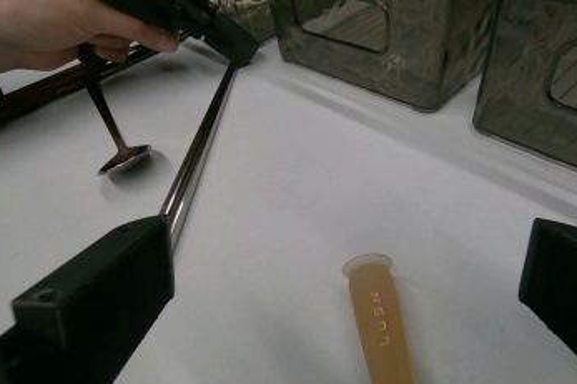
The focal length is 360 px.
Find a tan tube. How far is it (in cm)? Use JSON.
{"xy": [381, 331], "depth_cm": 12.7}
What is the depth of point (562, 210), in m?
0.164
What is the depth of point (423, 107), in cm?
22.5
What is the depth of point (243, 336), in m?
0.149
